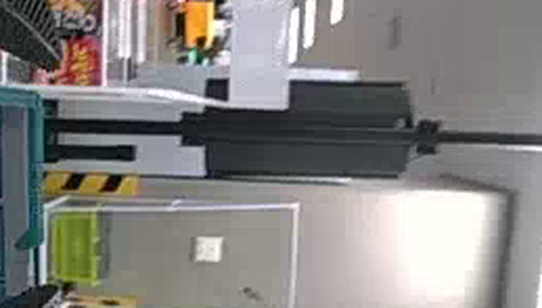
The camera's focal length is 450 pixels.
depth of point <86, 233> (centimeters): 191.8
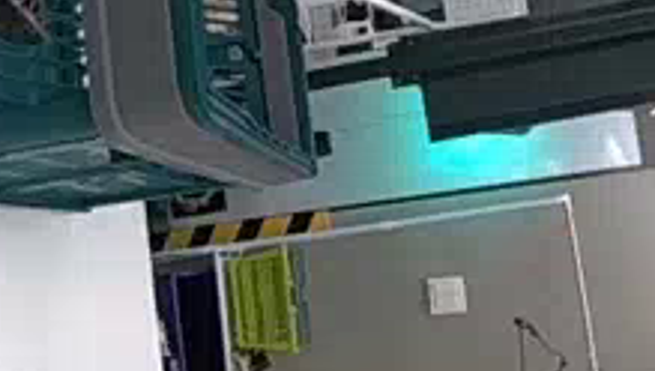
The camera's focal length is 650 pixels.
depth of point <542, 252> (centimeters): 224.1
